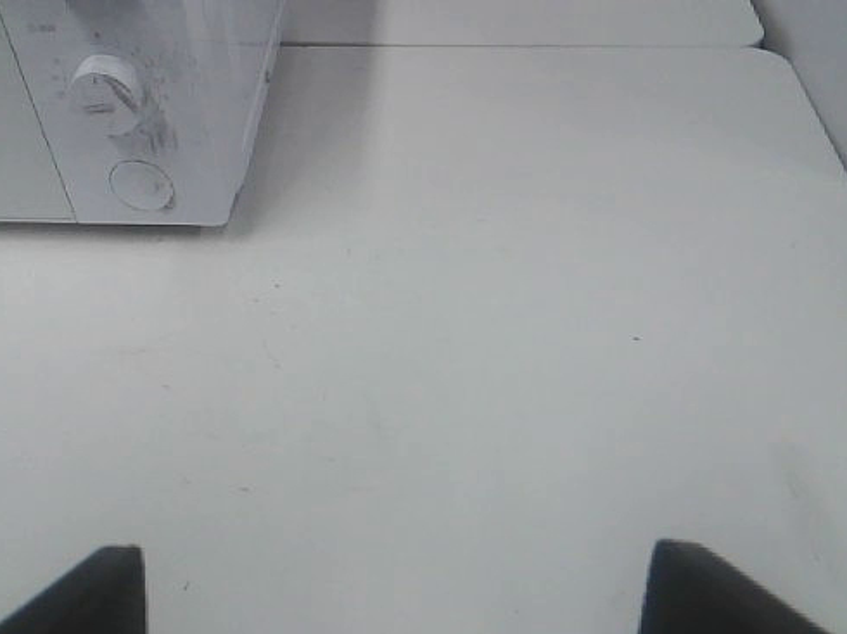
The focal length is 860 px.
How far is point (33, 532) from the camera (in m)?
0.41
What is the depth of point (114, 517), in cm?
41.2
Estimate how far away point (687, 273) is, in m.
0.52
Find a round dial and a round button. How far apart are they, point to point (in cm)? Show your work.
Round dial: pixel (108, 90), depth ~ 43.6 cm
Round button: pixel (142, 185), depth ~ 50.1 cm
Gap in the image plane ~ 3.3 cm
Depth gap = 50.1 - 43.6 = 6.5 cm
Straight-line distance = sqrt(gap in the image plane**2 + depth gap**2) = sqrt(3.3**2 + 6.5**2) = 7.3 cm
